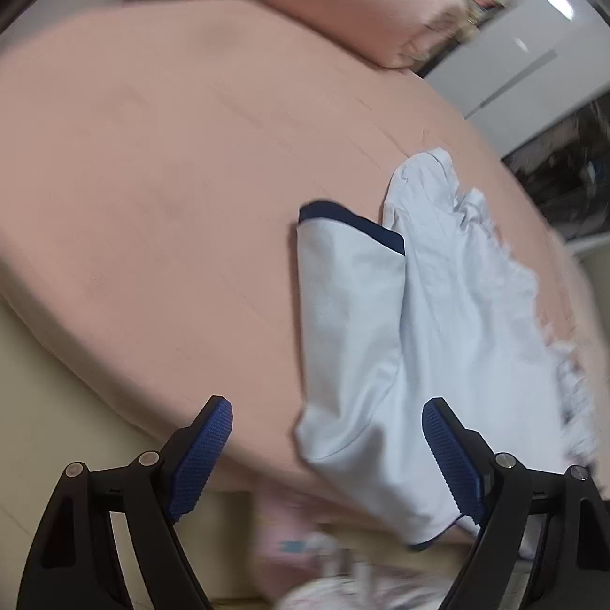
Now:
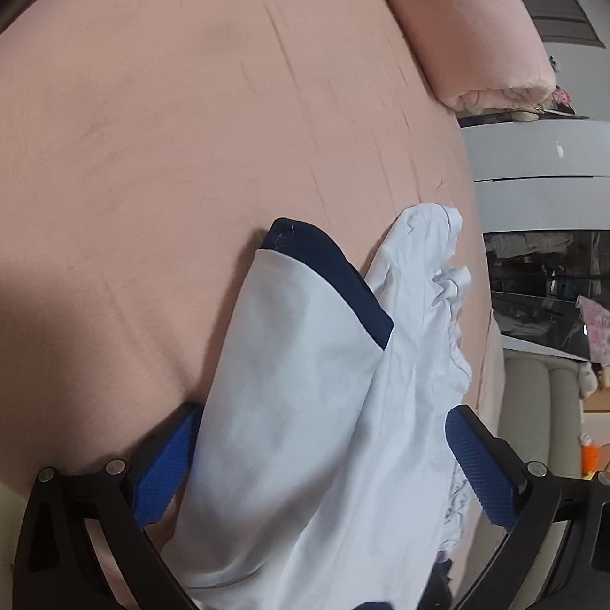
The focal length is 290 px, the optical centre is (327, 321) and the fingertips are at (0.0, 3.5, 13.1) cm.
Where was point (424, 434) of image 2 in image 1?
[492, 327]
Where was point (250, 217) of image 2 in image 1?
[284, 218]
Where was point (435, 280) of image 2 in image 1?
[455, 211]
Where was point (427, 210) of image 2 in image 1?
[413, 160]
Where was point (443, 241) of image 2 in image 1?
[442, 177]
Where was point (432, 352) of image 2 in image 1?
[474, 264]
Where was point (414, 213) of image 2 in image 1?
[404, 168]
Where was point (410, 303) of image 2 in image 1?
[428, 230]
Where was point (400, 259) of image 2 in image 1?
[404, 204]
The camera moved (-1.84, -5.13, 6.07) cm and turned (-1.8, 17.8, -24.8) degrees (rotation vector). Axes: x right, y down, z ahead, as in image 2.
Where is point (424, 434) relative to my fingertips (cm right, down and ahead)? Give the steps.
In image 1: (492, 327)
Lens distortion: large, but it has little effect on this depth
Without the rotation = (492, 327) rotated by (1.8, -17.8, 24.8) degrees = (377, 361)
Parallax in y = 361 − 434 = -73 px
Pixels from centre = 361 − 321 = 40 px
Depth = (focal length × move down − pixels from centre × move ahead) ÷ parallax = (290 × (-5.13) − 40 × 6.07) ÷ (-73) = (-1487.7 − 242.8) ÷ (-73) = -1730.5 ÷ (-73) = 23.7 cm
Right of the camera ≈ 8.8 cm
Down from the camera ≈ 10.2 cm
Offset = (right, down, depth) − fingertips = (8.8, 10.2, 23.7) − (0.0, 3.5, 13.1) = (8.8, 6.7, 10.6) cm
Would the fingertips close on that exact spot? no
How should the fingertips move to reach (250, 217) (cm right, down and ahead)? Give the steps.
In image 1: (284, 218)
Lens distortion: too large to triangulate
Depth by eye ≈ 11.6 cm
Right of the camera ≈ -3.3 cm
Down from the camera ≈ -4.5 cm
Offset = (right, down, depth) − fingertips = (-3.3, -4.5, 11.6) − (0.0, 3.5, 13.1) = (-3.3, -8.0, -1.5) cm
Would the fingertips close on that exact spot? no
